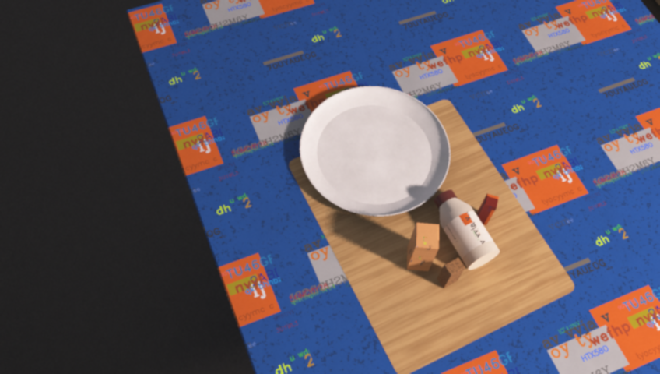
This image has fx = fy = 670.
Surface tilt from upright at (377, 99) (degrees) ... 66 deg
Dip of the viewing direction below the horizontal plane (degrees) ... 62 deg
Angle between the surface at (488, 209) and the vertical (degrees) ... 1 deg
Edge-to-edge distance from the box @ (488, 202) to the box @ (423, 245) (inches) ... 3.1 in
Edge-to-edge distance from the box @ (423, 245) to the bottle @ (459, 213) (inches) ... 1.0 in
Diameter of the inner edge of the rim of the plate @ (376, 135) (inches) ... 8.5 in
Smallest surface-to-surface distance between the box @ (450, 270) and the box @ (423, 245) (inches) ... 0.6 in
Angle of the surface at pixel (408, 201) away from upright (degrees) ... 67 deg
